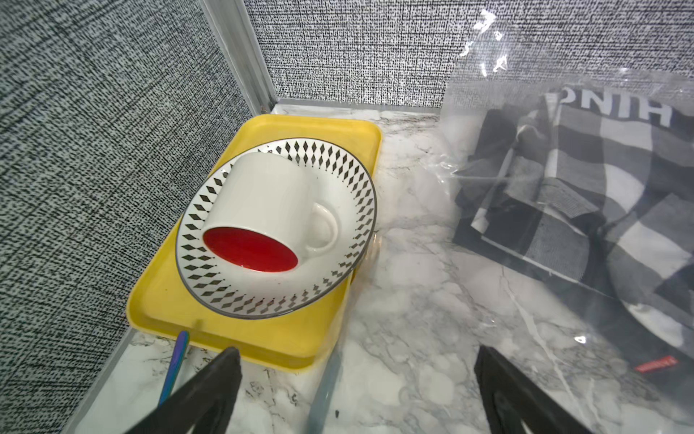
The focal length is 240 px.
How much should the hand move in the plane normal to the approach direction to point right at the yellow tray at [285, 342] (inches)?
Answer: Left 2.4 inches / down 3.9 inches
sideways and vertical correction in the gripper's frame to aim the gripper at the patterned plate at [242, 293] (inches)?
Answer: Left 4.1 inches / down 2.7 inches
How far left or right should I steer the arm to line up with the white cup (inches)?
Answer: Left 2.7 inches
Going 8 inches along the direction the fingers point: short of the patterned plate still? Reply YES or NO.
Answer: NO
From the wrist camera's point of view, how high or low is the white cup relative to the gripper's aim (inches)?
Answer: Up 0.3 inches
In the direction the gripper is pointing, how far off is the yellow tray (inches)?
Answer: 3.3 inches
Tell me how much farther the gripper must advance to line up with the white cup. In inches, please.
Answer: 4.4 inches
